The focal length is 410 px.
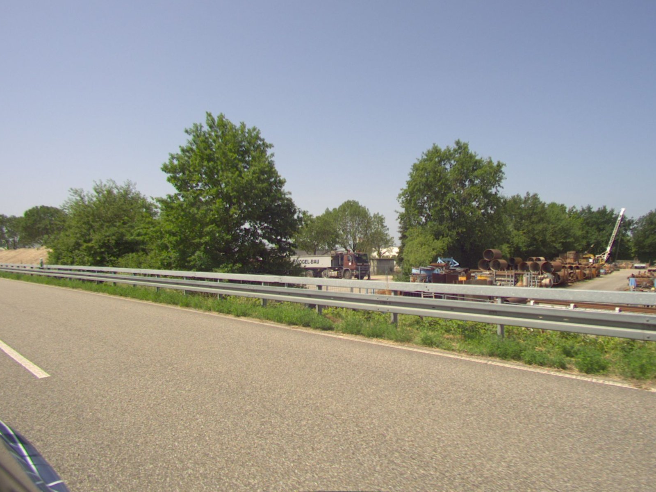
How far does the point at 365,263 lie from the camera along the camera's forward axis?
4674 cm

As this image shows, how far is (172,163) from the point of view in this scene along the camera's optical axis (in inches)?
740

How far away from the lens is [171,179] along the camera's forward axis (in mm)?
18295

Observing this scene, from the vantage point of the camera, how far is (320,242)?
5679 centimetres

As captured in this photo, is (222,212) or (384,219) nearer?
(222,212)

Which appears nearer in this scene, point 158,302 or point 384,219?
point 158,302

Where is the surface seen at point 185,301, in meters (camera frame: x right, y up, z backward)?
(-3.84, -1.48, -11.26)

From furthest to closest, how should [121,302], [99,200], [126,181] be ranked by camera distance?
[126,181]
[99,200]
[121,302]

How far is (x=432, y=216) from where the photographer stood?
147 ft

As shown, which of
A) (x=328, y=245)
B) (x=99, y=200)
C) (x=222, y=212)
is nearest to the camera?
(x=222, y=212)

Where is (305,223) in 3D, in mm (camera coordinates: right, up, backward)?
(-1055, 1028, -19550)

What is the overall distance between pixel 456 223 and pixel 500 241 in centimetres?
784

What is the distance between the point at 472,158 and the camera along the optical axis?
45.5m

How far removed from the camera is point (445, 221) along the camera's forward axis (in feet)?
144

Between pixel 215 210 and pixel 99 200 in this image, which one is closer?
pixel 215 210

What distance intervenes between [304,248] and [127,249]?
120ft

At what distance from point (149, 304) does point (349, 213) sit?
54.0 metres

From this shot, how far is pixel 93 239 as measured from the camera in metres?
25.7

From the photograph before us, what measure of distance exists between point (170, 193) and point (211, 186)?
268 cm

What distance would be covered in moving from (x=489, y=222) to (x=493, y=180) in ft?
17.8

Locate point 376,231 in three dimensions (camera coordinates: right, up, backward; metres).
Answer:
(7.81, 2.17, -64.44)

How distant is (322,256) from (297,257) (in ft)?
88.9

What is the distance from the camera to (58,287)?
58.4 ft
